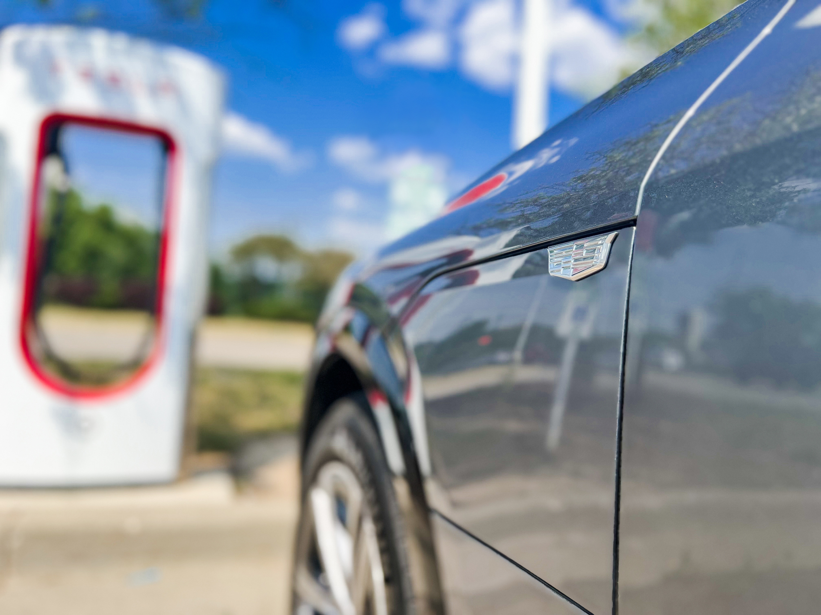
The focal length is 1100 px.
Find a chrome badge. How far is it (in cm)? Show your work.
Position in the image: (580, 256)
Opposite edges: (548, 270), (617, 235)
Size in pixels = √((617 − 548)² + (270 − 235)²) = 77 px
Actual size ≈ 5.5 cm
Depth = focal length × actual size ÷ size in pixels = 1100 × 5.5 ÷ 77 = 78.6 cm
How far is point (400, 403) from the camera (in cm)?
86.4
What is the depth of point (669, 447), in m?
0.75
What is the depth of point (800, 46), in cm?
74.6
